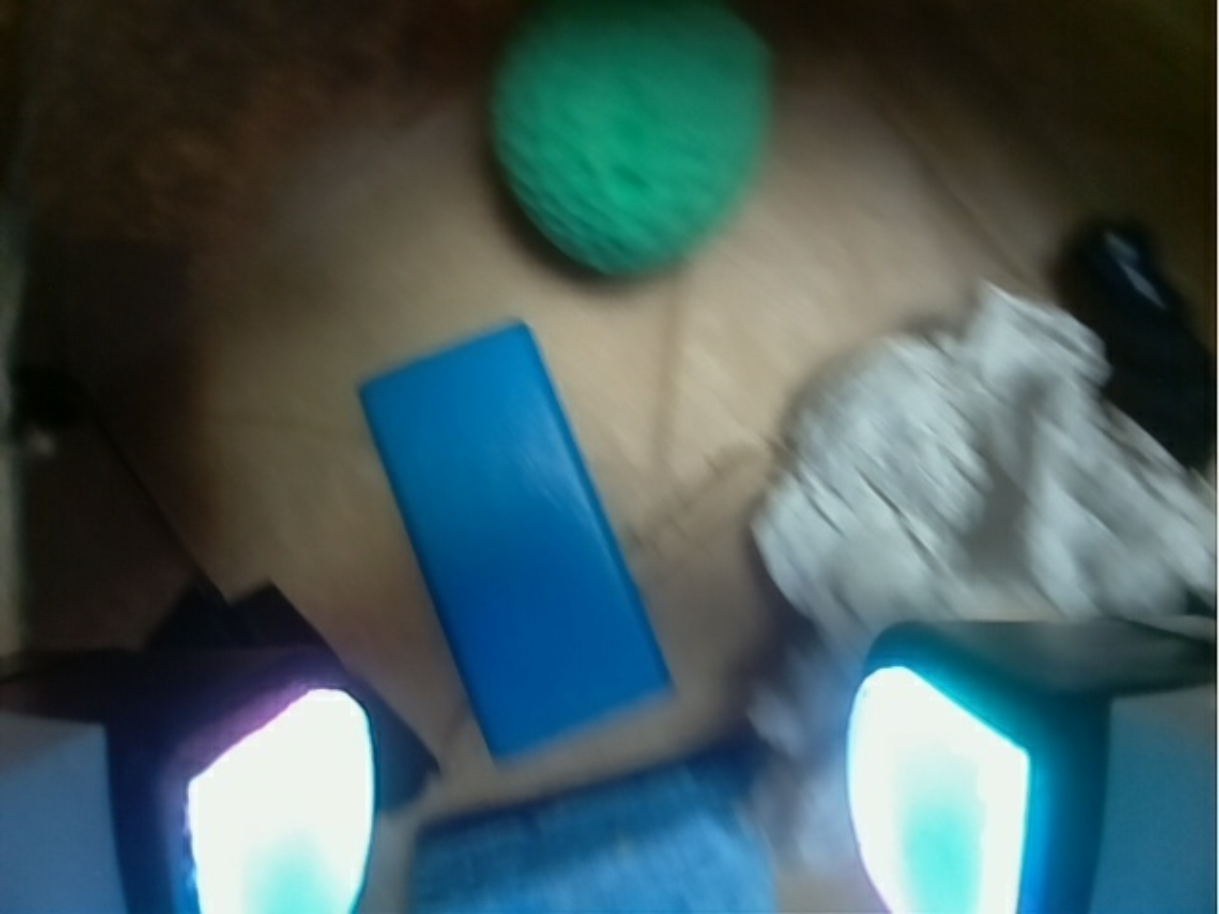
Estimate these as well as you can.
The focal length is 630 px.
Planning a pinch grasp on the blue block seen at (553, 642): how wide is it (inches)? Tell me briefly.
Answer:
The estimated width of the blue block seen at (553, 642) is 1.1 in.
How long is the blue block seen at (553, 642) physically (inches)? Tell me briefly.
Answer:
The span of the blue block seen at (553, 642) along its longest direction is 2.3 in.
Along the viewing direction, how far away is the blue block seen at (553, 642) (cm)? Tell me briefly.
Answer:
In this image, the depth of the blue block seen at (553, 642) is roughly 9.2 cm.
